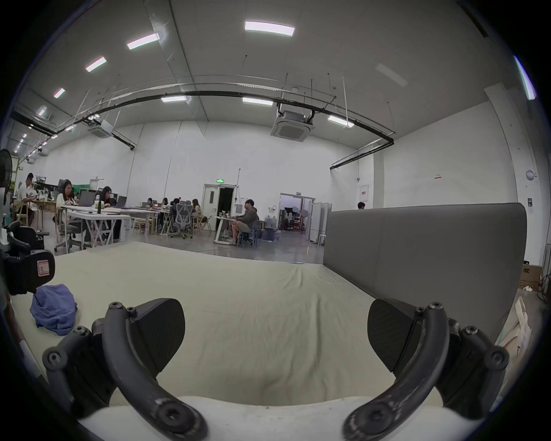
- Can you tell me whether the spot at (176, 95) or the spot at (137, 189) is closer to the camera?
- the spot at (176, 95)
- Find the distance between the spot at (238, 152) and the camera. (Unit: feet)
- roughly 23 ft
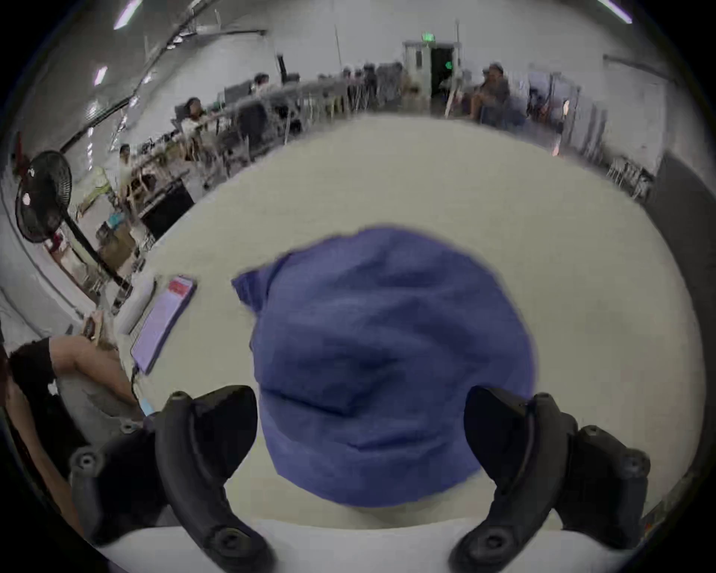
- Can you tell me whether the spot at (237, 203) or the spot at (393, 212) is closer to the camera?
- the spot at (393, 212)
- Find the distance between the spot at (394, 108) and the camera. (Unit: feet)
- roughly 10 ft
